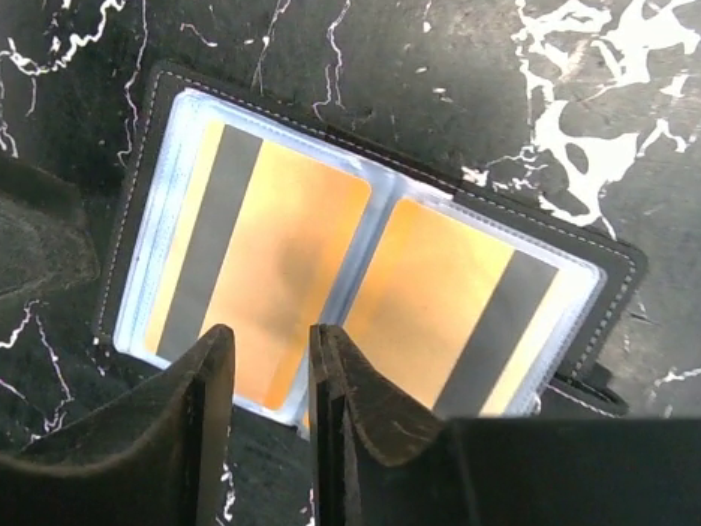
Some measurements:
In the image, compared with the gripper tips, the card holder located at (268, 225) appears higher.
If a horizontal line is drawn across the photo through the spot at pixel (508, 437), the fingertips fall above it.
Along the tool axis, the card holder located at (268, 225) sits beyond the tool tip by 43 millimetres.
